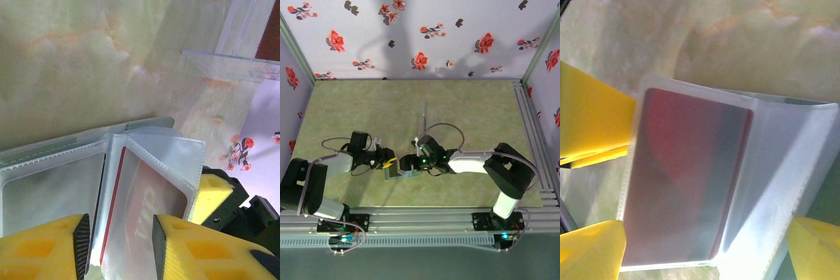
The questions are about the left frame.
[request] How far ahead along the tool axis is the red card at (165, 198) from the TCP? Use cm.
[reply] 1.7 cm
